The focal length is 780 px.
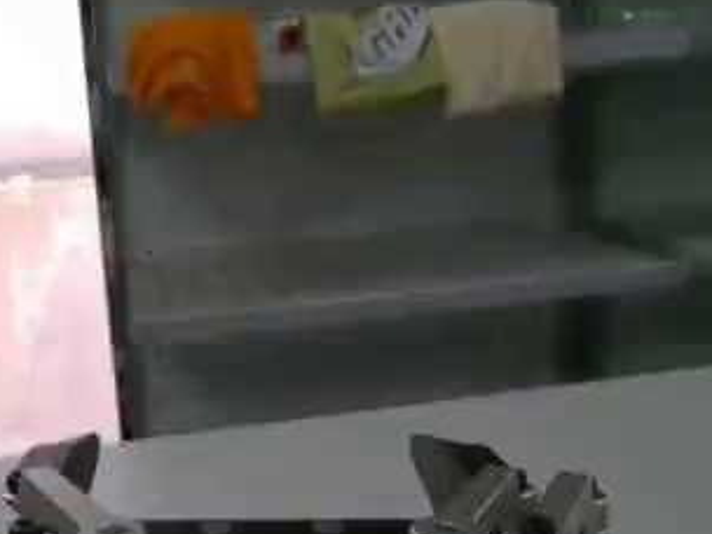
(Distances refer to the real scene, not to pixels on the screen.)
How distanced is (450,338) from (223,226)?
0.53 meters

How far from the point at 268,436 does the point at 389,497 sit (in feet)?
0.40

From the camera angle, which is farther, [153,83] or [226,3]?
[226,3]

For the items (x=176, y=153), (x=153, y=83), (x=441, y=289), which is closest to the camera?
(x=153, y=83)

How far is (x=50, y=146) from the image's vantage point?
5.102 ft

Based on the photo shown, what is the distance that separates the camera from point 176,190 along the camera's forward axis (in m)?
1.44

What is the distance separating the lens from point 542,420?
0.63 meters

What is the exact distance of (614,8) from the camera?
1.50m

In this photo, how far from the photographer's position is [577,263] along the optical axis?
136.9cm

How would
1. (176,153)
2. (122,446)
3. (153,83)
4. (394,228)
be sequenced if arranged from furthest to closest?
(394,228) → (176,153) → (153,83) → (122,446)

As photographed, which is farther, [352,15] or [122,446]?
[352,15]

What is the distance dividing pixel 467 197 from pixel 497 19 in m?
0.49

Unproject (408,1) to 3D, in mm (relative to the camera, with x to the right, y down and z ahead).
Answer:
(98, -521, 1554)

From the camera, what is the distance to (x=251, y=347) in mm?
1529

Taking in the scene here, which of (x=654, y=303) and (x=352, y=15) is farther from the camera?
(x=654, y=303)

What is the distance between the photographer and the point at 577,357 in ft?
5.65

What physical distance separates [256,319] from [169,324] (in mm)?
128

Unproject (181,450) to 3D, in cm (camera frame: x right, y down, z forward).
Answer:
(-13.2, 13.9, 57.0)

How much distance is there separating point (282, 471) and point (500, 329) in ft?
3.88

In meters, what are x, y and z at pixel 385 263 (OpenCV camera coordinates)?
(0.045, -0.006, 1.371)

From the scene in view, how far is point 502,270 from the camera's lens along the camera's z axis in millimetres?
1335

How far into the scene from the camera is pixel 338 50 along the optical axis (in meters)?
1.12

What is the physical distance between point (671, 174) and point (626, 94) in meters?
0.18
